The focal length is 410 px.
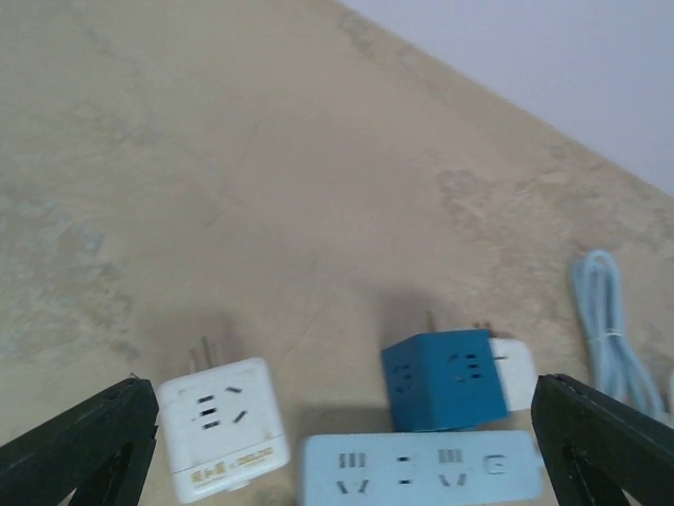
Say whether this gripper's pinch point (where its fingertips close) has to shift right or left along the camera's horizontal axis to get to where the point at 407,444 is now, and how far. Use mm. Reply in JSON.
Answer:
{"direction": "right", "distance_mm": 43}

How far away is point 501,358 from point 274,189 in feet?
0.76

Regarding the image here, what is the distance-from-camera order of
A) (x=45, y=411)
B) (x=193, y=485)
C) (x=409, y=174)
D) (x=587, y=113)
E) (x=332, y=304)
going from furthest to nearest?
1. (x=587, y=113)
2. (x=409, y=174)
3. (x=332, y=304)
4. (x=45, y=411)
5. (x=193, y=485)

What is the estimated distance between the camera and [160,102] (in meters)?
0.33

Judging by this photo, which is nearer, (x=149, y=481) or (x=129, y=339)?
(x=149, y=481)

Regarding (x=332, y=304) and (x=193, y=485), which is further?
(x=332, y=304)

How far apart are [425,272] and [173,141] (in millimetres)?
233

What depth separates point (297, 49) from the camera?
0.41 m

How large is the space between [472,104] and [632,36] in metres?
0.16

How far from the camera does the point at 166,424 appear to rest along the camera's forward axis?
197 millimetres

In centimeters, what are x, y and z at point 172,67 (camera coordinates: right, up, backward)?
(-14.2, 15.9, -35.0)

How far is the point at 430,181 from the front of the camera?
1.326 ft

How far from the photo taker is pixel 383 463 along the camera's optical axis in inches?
9.96

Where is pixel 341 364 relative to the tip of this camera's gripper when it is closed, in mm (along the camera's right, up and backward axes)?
(1, -46, -202)

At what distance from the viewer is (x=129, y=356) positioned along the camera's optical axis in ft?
0.82

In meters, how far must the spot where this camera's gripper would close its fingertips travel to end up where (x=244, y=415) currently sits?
0.13

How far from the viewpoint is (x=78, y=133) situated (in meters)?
0.30

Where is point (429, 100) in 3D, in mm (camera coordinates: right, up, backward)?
(100, 170, -454)

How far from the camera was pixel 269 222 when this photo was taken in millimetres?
323

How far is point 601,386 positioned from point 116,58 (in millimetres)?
500

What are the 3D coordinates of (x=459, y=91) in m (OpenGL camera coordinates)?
(0.142, 0.192, -0.481)

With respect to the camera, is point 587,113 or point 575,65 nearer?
point 575,65

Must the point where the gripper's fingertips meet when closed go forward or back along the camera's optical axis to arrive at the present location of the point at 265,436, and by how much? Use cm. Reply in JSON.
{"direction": "forward", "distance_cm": 11.2}

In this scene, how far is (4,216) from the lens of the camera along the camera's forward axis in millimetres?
258

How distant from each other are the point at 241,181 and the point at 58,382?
18.2 centimetres

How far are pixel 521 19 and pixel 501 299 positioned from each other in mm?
296

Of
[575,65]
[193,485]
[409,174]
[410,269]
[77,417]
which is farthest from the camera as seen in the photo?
[575,65]
